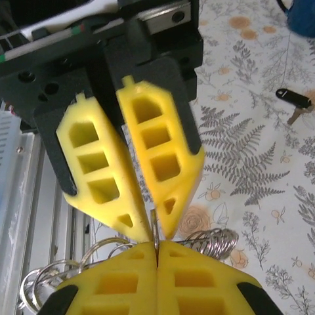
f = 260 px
By how much, and which way, is the black key at pixel (293,98) off to the side of the gripper?
=> Right by 20 cm.
Give the along-axis distance from the fingertip plane to the black key at pixel (293,98).
=> 29 cm.
